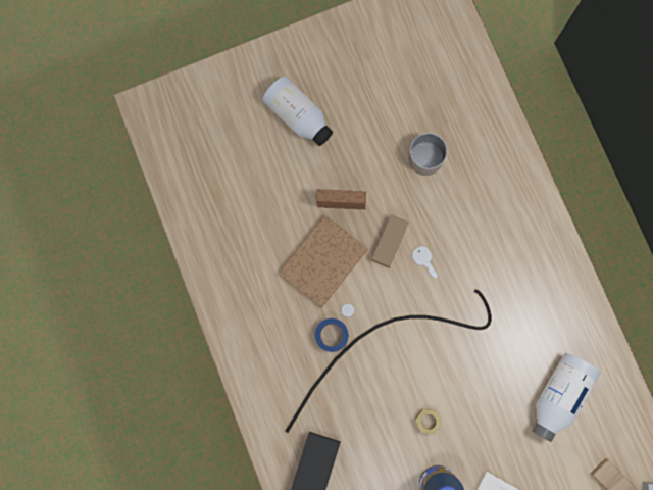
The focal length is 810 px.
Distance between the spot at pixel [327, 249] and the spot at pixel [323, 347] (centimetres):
14
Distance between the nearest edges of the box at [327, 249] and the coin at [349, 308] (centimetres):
2
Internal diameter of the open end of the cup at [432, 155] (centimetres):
5
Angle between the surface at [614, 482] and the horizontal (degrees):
0
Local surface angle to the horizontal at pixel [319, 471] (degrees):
0
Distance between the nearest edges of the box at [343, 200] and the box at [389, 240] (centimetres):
4
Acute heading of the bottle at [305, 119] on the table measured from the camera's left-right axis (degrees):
45
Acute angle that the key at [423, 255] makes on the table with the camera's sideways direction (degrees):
59
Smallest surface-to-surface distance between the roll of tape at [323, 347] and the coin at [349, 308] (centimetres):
1
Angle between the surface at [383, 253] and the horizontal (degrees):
0
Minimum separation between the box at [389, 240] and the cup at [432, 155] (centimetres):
7
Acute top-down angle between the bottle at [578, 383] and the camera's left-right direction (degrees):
59
